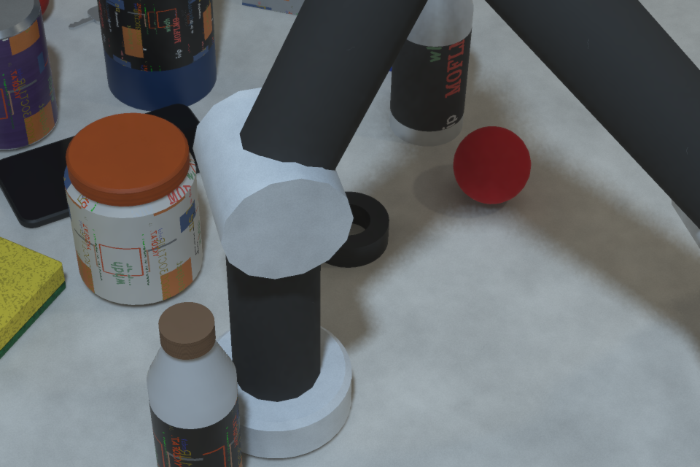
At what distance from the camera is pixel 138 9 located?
1046 mm

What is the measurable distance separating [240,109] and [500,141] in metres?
0.296

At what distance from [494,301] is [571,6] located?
0.342m

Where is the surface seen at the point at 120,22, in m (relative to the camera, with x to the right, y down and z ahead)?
(-0.172, -0.158, 1.060)

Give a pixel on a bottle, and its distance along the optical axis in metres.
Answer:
[193, 392], 0.766 metres

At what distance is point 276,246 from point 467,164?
0.292 m

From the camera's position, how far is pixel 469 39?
104.0 centimetres

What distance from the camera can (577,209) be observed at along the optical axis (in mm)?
1042

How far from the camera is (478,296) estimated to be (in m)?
0.977

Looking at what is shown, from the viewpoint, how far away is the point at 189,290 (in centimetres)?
97.7

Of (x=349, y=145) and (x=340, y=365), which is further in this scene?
(x=349, y=145)

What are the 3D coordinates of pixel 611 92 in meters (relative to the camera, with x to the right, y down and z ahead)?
(0.128, -0.069, 0.691)

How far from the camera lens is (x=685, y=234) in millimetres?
1024

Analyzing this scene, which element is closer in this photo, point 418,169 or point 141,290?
point 141,290

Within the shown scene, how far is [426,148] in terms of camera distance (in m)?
1.087

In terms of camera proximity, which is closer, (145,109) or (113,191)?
(113,191)

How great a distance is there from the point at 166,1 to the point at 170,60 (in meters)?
0.054

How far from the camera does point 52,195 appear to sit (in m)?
1.031
